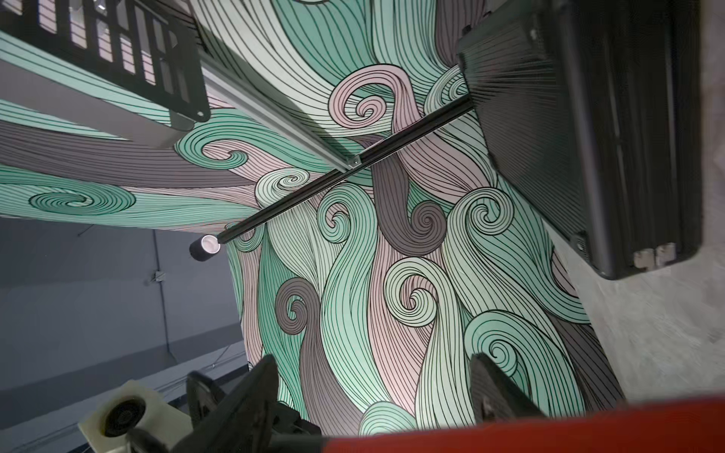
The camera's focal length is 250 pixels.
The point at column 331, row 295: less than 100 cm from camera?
yes
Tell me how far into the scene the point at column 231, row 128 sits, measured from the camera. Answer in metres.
0.507 m.
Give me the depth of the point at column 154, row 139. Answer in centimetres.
25.4 cm, roughly.
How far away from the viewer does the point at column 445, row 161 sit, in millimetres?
Looks like 669 mm.
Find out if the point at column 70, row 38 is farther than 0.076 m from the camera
yes
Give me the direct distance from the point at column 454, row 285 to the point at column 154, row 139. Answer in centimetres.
Approximately 61.5 cm.
